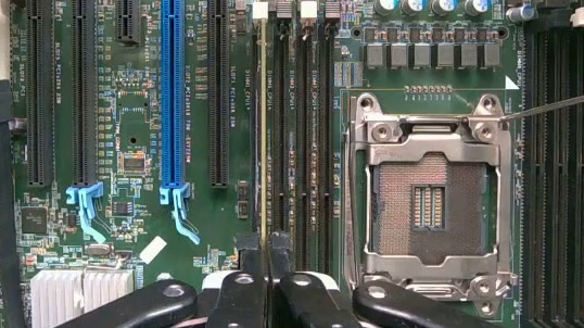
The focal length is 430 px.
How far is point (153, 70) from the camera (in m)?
0.197
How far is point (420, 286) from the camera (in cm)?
19.2
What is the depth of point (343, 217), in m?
0.195
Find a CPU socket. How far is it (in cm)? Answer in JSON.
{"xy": [435, 173], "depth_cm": 19.3}
